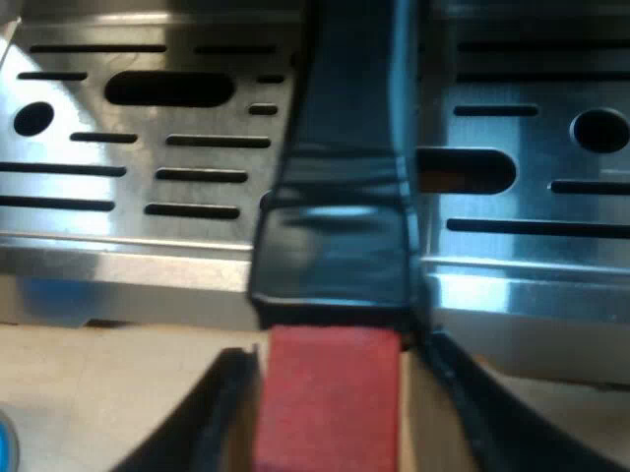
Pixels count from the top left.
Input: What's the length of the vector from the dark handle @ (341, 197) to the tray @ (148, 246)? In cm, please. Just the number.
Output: 14
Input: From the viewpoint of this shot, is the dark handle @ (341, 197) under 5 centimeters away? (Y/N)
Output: N
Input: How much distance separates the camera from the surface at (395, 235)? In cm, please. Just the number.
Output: 9
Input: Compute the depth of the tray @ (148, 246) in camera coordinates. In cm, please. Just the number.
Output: 22
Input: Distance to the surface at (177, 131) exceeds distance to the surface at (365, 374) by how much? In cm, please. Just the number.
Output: 15
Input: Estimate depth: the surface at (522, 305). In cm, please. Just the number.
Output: 19
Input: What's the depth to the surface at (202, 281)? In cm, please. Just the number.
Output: 21
